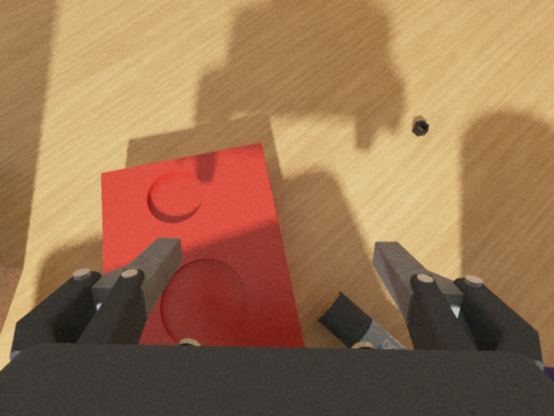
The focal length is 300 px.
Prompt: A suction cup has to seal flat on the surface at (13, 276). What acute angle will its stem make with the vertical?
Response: about 90 deg

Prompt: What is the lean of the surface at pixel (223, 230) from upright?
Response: about 90 deg

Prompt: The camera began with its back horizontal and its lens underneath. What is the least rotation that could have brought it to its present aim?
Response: about 17 deg

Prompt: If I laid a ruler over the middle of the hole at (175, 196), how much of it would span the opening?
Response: about 1.3 inches

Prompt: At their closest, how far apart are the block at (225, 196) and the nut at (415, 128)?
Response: about 4.3 inches

